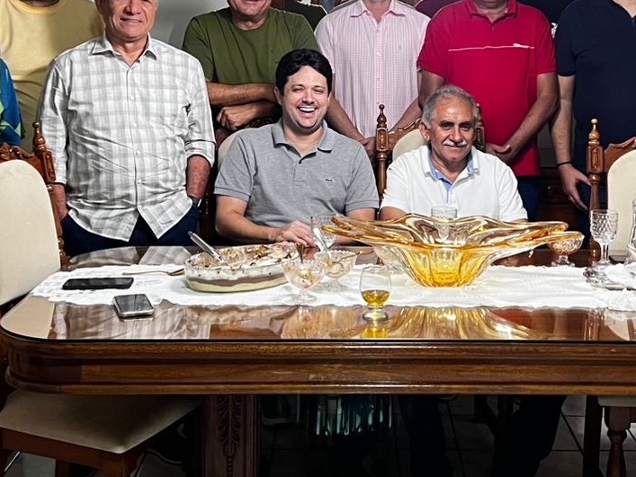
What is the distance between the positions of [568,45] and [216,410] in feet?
6.64

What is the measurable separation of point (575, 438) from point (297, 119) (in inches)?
56.3

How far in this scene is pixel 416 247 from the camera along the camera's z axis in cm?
252

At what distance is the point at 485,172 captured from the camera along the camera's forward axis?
318cm

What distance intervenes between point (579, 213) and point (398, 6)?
1059mm

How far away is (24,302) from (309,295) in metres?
0.62

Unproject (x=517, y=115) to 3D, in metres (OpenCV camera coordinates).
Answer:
(0.72, -0.44, 3.95)

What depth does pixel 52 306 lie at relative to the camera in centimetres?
243

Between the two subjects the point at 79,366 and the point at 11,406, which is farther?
the point at 11,406

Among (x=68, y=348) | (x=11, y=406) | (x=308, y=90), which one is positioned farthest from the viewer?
(x=308, y=90)

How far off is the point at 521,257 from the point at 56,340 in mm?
1249

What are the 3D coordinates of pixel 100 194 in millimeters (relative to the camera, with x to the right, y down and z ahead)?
(-645, -134, 3352)

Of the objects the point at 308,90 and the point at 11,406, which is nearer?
the point at 11,406

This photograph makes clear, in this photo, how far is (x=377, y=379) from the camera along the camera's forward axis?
2218 millimetres

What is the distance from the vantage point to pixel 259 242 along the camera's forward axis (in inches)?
121

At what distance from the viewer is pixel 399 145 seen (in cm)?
363

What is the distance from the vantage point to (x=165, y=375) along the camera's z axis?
7.27ft

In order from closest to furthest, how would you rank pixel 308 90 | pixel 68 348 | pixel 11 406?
pixel 68 348 < pixel 11 406 < pixel 308 90

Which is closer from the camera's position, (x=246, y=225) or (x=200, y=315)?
(x=200, y=315)

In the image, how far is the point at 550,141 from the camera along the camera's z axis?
187 inches

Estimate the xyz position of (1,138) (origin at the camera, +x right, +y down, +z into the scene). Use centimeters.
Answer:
(-98, -31, 349)

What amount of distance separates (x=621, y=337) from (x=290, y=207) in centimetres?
127

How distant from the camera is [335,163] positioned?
10.6 ft
